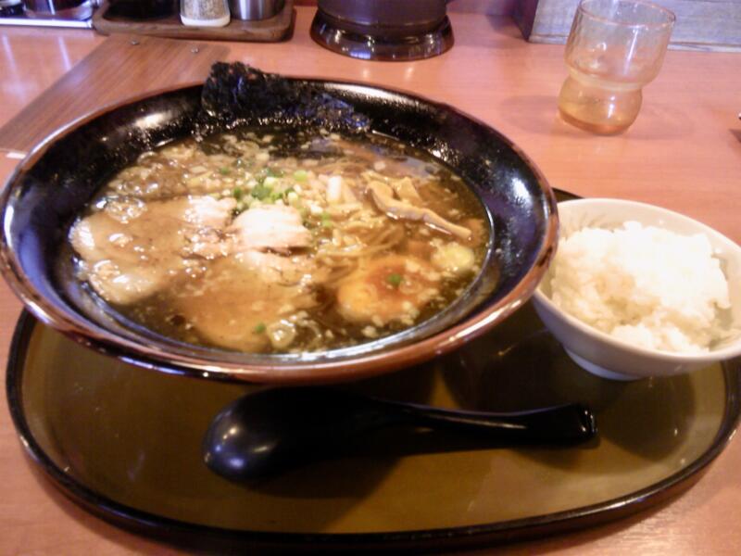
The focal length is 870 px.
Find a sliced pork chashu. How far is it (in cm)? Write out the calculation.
Pixel: (145, 243)
Opposite edges: (82, 265), (232, 208)
Size in pixels = √((232 − 82)² + (265 − 208)²) = 160 px
True size ≈ 7.6 cm
Depth = focal length × true size / size in pixels = 870 × 7.6 / 160 = 41.3 cm
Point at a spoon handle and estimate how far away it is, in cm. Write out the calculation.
Pixel: (509, 422)
Opposite edges: (383, 401), (595, 427)
Size in pixels = √((595 − 383)² + (427 − 401)²) = 214 px
True size ≈ 9.0 cm
Depth = focal length × true size / size in pixels = 870 × 9.0 / 214 = 36.6 cm
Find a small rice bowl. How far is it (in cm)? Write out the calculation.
Pixel: (644, 286)
Opposite edges: (555, 260), (727, 310)
Size in pixels = √((727 − 555)² + (310 − 260)²) = 179 px
True size ≈ 8.4 cm
Depth = focal length × true size / size in pixels = 870 × 8.4 / 179 = 40.8 cm
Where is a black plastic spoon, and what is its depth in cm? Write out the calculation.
Pixel: (350, 415)
Opposite edges: (206, 435), (592, 418)
Size in pixels = √((592 − 206)² + (435 − 418)²) = 386 px
True size ≈ 16.0 cm
Depth = focal length × true size / size in pixels = 870 × 16.0 / 386 = 36.1 cm
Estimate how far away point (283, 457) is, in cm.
35.2
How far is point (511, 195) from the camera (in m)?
0.427
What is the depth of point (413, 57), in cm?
72.9
